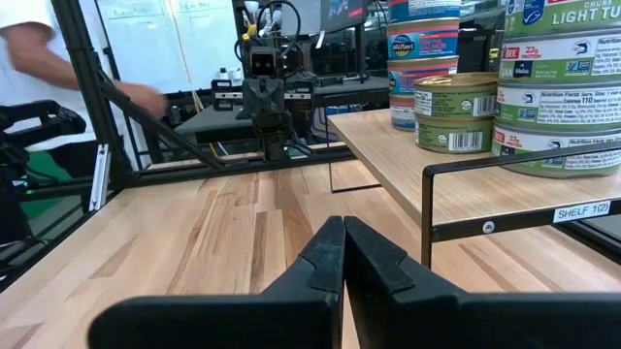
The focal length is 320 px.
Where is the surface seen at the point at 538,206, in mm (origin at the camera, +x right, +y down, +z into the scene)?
(132, 18, 186)

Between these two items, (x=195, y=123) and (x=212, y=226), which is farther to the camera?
(x=195, y=123)

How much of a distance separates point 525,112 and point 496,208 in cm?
8.3

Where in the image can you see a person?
(29,40)

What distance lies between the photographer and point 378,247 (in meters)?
0.079

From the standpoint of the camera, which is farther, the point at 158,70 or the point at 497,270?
the point at 158,70

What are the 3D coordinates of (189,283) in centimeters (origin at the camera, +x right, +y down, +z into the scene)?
(-15.5, 13.2, 38.0)

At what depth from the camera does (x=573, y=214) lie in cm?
18.4

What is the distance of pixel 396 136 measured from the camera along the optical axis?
0.373 m

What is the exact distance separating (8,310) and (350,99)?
923mm

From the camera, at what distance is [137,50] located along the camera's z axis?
324.0 cm

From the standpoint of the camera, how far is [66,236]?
52.4 cm

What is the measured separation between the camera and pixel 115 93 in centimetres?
65.3

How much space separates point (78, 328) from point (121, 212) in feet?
1.032

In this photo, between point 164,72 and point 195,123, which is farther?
point 164,72

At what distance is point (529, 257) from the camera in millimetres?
369

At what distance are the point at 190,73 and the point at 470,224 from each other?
144.82 inches

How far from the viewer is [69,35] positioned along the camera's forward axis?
1.929 feet
